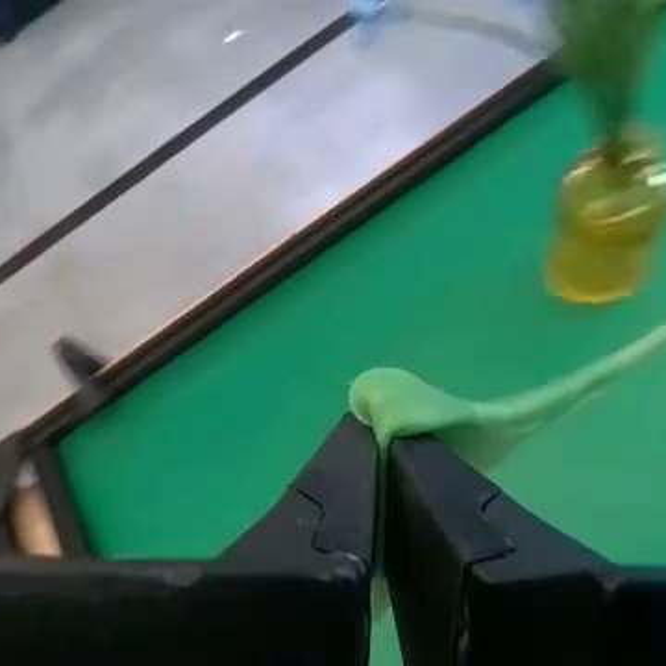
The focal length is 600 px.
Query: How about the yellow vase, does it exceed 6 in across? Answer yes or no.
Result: no
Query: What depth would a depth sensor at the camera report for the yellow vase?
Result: 13 in
